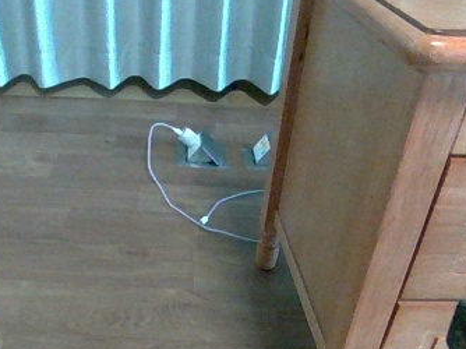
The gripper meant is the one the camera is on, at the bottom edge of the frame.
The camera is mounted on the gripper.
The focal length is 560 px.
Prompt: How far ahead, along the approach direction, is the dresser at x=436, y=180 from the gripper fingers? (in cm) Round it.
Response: Approx. 31 centimeters.

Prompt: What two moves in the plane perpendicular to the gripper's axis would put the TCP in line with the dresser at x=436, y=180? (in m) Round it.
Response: Move the gripper 0.21 meters to the right and 0.12 meters down.

